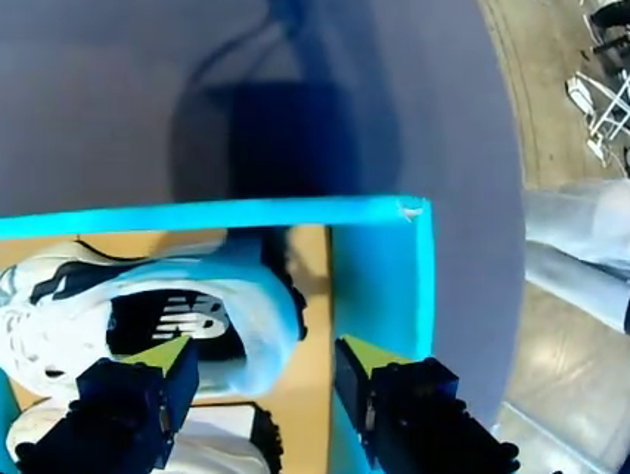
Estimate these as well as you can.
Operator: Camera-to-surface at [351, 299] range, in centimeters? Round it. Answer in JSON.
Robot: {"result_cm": 20}
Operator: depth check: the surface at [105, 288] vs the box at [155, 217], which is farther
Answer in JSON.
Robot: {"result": "surface at [105, 288]"}
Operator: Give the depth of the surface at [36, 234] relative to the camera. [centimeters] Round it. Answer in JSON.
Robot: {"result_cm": 9}
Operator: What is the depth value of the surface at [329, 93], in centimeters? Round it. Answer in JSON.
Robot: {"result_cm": 25}
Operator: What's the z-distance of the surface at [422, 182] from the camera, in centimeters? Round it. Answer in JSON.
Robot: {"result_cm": 27}
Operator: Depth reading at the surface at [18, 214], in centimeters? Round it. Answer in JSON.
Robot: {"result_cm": 19}
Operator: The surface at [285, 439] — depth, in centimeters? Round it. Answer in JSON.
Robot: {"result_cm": 25}
